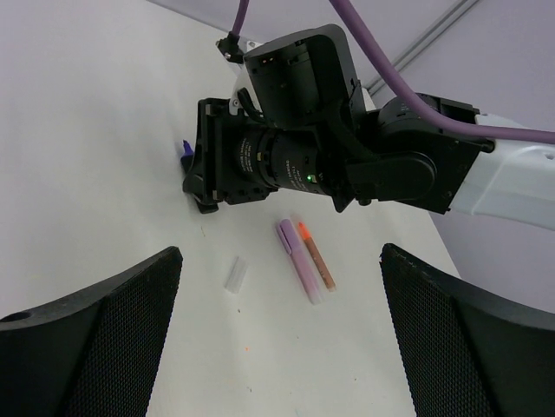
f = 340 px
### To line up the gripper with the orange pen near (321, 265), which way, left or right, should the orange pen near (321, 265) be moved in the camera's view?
Left.

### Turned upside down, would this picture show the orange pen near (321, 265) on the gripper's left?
Yes.

